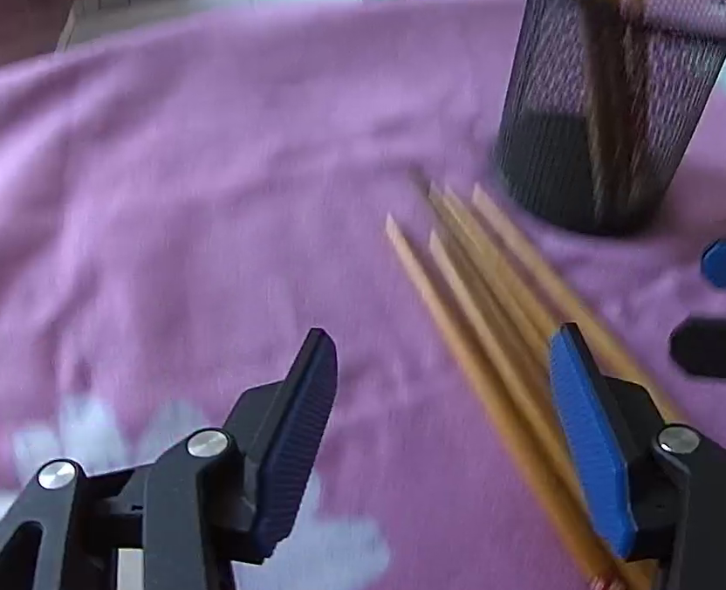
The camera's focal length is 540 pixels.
Question: Give the pixel coordinates of the purple cloth.
Answer: <133, 197>

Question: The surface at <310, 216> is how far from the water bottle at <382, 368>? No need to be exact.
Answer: There isn't a water bottle in this view.

